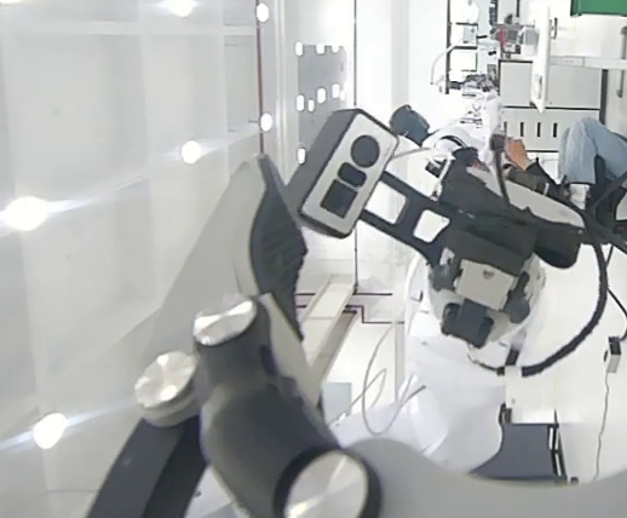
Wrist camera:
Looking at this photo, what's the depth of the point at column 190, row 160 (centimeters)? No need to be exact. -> 639
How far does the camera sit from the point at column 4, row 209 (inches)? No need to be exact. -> 196
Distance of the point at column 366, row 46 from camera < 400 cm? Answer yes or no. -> No.
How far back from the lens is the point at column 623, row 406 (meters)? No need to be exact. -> 3.12
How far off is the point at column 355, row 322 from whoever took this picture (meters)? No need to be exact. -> 7.41
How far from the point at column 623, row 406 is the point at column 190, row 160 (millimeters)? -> 4851
